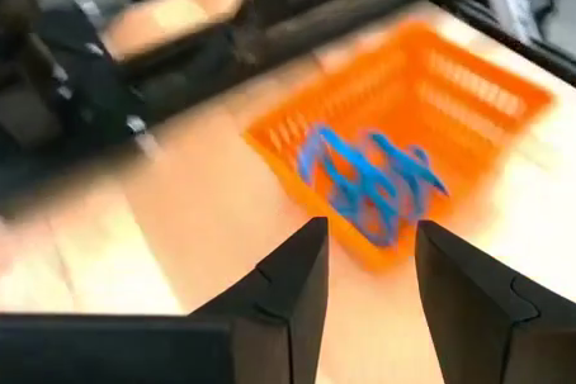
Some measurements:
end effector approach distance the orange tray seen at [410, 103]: 19.1 cm.
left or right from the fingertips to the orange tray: Right.
